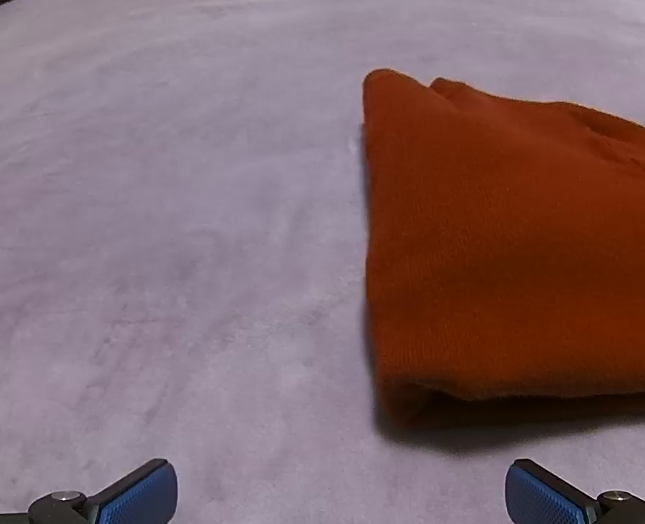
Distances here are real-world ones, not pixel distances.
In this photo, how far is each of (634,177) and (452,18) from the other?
31.7cm

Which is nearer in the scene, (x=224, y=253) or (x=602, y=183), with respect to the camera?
(x=602, y=183)

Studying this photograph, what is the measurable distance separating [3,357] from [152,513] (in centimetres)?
24.6

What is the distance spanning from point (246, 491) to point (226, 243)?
6.30 inches

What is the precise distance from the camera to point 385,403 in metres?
0.233

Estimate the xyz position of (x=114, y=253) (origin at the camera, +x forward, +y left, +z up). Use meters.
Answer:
(0.342, 0.141, 0.009)

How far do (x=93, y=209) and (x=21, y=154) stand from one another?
0.150 m

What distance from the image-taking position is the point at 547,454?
0.738ft

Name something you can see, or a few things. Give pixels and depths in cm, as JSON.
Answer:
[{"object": "purple bed cover", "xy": [139, 264], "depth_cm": 33.2}, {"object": "rust-red knit garment", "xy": [541, 251], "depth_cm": 23.5}]

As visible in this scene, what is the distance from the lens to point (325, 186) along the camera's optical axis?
358 millimetres

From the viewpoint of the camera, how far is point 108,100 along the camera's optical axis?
1.567ft

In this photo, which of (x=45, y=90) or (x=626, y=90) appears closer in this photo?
(x=626, y=90)

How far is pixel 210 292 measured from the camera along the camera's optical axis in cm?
31.1

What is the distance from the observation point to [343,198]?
0.349m

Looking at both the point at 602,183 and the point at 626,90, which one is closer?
the point at 602,183

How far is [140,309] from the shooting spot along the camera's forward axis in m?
0.308

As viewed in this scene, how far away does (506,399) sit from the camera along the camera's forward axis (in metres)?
0.246

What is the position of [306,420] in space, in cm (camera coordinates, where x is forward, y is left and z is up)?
(25.1, 0.8, -7.7)
